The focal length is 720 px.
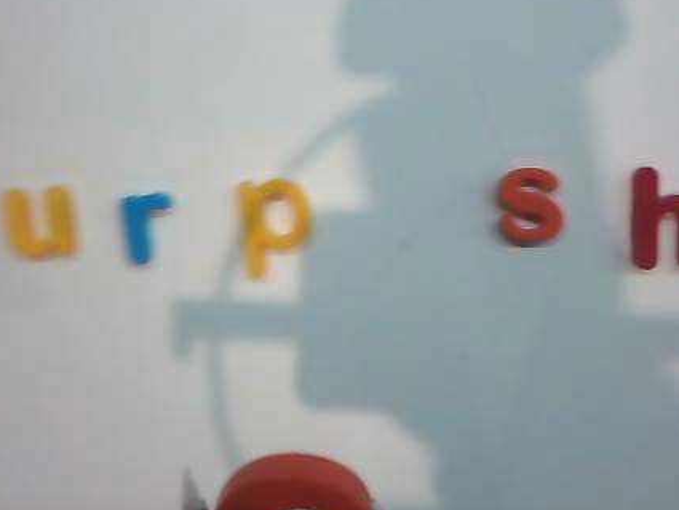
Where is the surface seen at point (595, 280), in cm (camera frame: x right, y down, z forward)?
(8.2, 0.8, 23.2)

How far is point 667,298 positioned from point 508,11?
10.3 cm

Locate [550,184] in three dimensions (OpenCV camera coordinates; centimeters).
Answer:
(6.6, -2.2, 22.5)

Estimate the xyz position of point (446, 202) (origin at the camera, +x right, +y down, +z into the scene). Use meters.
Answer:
(0.035, -0.017, 0.235)

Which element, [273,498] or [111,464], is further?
[111,464]

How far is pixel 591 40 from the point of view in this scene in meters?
0.223

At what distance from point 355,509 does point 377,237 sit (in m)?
0.145

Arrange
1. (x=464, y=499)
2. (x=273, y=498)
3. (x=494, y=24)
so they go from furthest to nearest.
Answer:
(x=464, y=499) > (x=494, y=24) > (x=273, y=498)

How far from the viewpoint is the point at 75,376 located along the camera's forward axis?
0.849 ft

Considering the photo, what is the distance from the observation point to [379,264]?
24.0 cm

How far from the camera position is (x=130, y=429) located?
0.258 metres

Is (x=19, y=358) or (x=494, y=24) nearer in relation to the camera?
(x=494, y=24)

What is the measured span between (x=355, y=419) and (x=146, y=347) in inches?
3.01

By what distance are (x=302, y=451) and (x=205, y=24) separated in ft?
0.482

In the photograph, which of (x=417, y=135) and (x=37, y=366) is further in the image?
(x=37, y=366)

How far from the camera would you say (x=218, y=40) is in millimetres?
237

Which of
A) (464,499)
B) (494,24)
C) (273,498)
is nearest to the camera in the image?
(273,498)

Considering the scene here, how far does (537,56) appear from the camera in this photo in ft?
0.741

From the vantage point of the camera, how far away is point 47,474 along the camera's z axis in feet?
0.868

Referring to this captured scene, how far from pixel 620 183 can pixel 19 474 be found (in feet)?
0.756

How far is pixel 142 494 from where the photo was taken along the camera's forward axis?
0.261 metres

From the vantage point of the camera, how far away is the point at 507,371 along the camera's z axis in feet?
0.785
